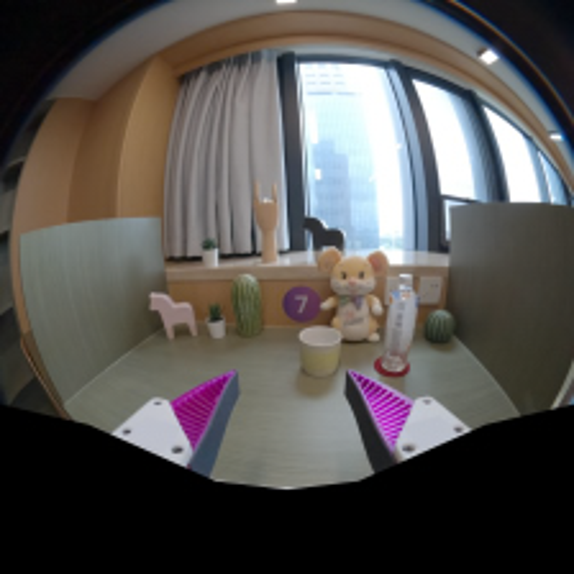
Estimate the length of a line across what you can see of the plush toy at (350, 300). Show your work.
Physical size ≈ 21.8 cm
Endpoints: (349, 339), (353, 257)
Size in pixels = √((353 − 349)² + (339 − 257)²) = 82 px
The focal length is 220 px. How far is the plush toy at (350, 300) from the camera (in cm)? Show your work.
Depth = focal length × physical size ÷ size in pixels = 220 × 21.8 ÷ 82 = 58.5 cm
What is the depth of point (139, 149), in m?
0.734
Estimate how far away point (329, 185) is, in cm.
119.1
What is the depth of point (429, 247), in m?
1.063
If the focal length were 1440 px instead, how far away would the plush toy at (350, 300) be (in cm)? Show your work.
Depth = focal length × physical size ÷ size in pixels = 1440 × 21.8 ÷ 82 = 382.8 cm
